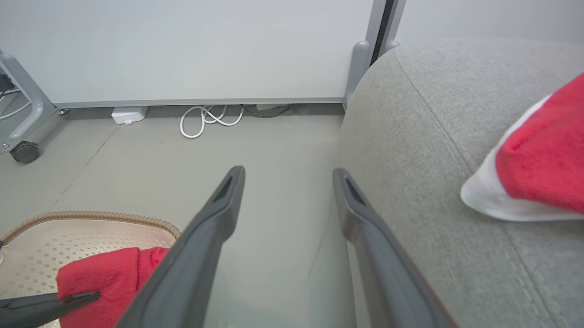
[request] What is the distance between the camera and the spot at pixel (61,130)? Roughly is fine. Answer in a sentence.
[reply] From where the picture was taken, the spot at pixel (61,130) is about 69 cm away.
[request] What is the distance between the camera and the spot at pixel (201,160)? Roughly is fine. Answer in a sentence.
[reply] From where the picture was taken, the spot at pixel (201,160) is about 61 cm away.
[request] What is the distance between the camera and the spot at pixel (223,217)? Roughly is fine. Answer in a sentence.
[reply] From where the picture was taken, the spot at pixel (223,217) is about 8 cm away.
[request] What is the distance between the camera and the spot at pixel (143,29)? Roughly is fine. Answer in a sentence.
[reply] From where the picture was taken, the spot at pixel (143,29) is about 52 cm away.
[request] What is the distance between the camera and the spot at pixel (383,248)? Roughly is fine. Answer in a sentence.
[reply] From where the picture was taken, the spot at pixel (383,248) is about 6 cm away.
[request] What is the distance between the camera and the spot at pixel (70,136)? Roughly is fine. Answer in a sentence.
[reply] From where the picture was taken, the spot at pixel (70,136) is about 67 cm away.
